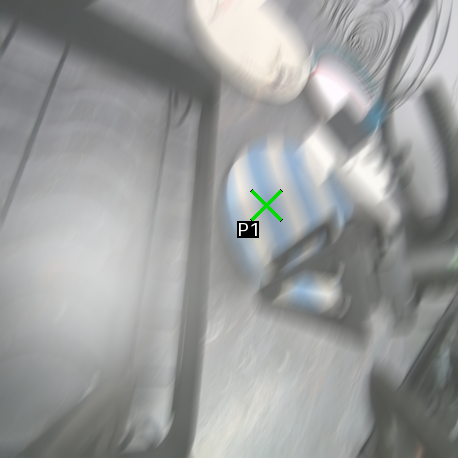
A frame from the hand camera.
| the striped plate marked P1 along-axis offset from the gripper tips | 9.1 inches |
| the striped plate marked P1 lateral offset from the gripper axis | Right by 0.9 inches |
